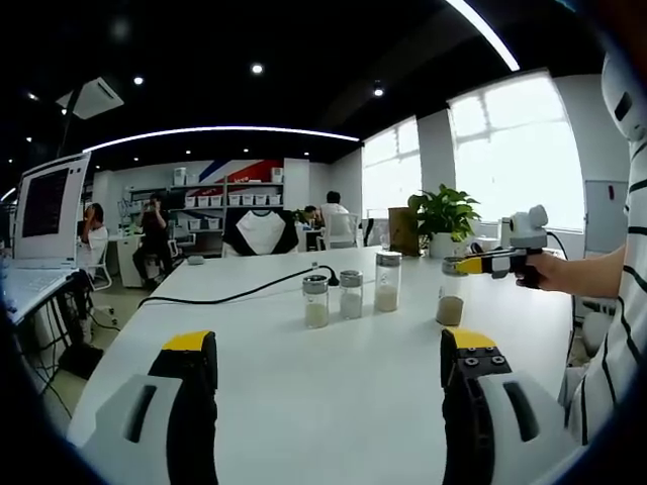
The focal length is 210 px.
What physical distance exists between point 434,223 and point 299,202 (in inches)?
182.52

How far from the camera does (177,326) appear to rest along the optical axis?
30.2 cm

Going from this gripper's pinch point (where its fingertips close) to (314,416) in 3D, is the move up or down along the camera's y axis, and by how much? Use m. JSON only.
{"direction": "down", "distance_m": 0.128}

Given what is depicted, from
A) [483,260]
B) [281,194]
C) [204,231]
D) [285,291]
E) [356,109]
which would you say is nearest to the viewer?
[483,260]

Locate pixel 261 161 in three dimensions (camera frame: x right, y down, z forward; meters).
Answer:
(-1.818, -2.086, 5.144)

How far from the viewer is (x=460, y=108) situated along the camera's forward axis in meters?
2.084

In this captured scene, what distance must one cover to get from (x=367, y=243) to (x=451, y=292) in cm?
185.9

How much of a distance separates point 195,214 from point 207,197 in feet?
1.688

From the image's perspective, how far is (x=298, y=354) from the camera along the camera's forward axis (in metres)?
0.275

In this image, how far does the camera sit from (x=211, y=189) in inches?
180.80

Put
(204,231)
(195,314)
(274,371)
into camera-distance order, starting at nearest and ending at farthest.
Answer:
(274,371) → (195,314) → (204,231)

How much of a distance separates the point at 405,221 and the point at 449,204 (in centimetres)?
25.3

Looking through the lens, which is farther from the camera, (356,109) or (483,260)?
(356,109)

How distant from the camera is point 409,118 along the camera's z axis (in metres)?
2.982

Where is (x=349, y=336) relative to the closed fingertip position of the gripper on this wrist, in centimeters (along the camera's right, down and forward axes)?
(3.5, 11.1, 20.2)

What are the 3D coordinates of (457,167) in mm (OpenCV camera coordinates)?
(1696, -968, 2339)

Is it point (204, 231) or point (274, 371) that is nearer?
point (274, 371)

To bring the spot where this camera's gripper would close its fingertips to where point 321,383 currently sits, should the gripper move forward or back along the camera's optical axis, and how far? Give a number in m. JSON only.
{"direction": "forward", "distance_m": 0.089}

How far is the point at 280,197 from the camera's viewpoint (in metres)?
5.103

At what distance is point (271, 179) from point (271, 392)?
5371mm

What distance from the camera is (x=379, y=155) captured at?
155.11 inches

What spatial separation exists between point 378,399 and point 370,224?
6.810 feet

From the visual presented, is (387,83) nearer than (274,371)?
No

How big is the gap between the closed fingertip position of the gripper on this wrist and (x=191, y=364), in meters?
0.082

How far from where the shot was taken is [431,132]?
2.625 metres

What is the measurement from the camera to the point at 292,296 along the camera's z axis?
51.8cm

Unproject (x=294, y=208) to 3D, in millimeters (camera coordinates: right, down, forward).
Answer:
(-889, -788, 5254)
